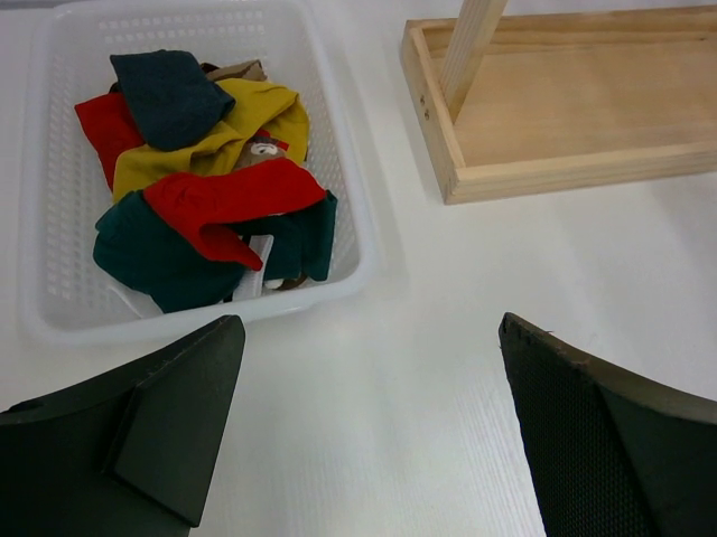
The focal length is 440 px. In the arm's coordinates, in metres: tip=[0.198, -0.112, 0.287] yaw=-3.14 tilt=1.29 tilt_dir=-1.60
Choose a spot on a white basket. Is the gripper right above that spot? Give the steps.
White basket: pixel (336, 285)
Where the gripper would land: (338, 412)
Gap right in the image: about -0.007 m
Gap up in the image: about 0.082 m
Image right, in the arm's axes = (cos(yaw), sin(yaw)) = (cos(-3.14), sin(-3.14)) = (-1.000, -0.002)
Image up, in the arm's axes = (-sin(yaw), cos(yaw)) = (0.002, -1.000)
Move = gap right * image right + gap up * image up = -0.007 * (-1.000, -0.002) + 0.082 * (0.002, -1.000) = (0.007, -0.082) m
Target = tip + move = (0.198, -0.112) + (0.007, -0.082) = (0.205, -0.194) m
Distance to move = sqrt(0.007^2 + (-0.082)^2) = 0.082 m
Lined up (within 0.02 m)? 0.082 >= 0.02, so no
